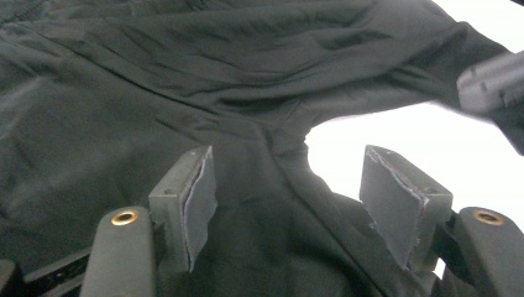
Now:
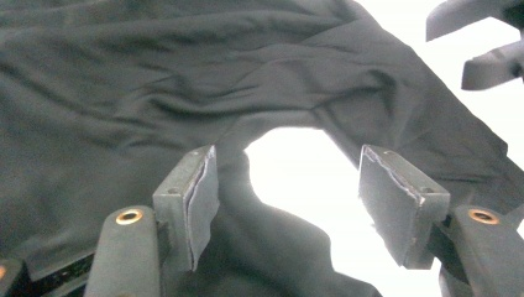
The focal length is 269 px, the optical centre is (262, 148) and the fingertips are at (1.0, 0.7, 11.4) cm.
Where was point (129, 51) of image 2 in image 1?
[191, 39]
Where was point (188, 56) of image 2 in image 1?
[243, 44]
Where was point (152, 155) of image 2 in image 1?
[217, 140]
